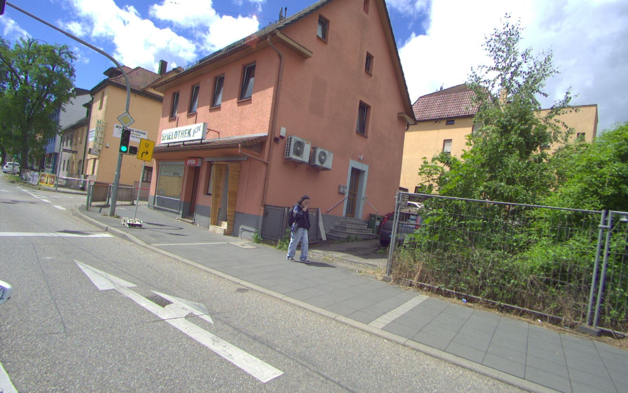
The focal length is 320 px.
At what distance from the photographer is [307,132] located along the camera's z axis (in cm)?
1187

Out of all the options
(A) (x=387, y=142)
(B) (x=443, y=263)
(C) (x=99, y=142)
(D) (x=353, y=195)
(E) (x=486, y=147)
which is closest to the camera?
(B) (x=443, y=263)

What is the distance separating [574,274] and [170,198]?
50.2 feet

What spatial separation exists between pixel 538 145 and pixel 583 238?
3.18m

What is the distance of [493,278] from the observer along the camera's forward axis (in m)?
6.07

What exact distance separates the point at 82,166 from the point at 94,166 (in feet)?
13.6

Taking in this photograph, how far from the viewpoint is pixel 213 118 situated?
1332 cm

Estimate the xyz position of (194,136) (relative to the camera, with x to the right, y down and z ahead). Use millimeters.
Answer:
(-4647, -2535, 12424)

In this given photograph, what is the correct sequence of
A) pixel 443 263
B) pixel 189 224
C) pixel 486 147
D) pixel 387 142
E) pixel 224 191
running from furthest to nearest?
1. pixel 387 142
2. pixel 189 224
3. pixel 224 191
4. pixel 486 147
5. pixel 443 263

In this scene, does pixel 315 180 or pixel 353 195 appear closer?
pixel 315 180

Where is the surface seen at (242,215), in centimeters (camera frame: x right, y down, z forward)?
(-254, 35, 1122)

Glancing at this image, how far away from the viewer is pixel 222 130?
12738 mm

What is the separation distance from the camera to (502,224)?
795cm

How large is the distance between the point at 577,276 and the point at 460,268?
1.97 metres

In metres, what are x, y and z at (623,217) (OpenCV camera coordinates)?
(5.33, 0.20, 5.59)

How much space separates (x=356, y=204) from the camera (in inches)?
579

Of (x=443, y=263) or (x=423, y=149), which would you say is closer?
(x=443, y=263)

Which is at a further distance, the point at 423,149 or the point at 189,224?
the point at 423,149

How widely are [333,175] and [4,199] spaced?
560 inches

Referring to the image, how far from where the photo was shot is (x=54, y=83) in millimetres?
30517

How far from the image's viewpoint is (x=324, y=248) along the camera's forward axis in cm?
1091

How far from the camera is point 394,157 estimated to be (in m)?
16.3

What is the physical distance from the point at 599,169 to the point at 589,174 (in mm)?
424
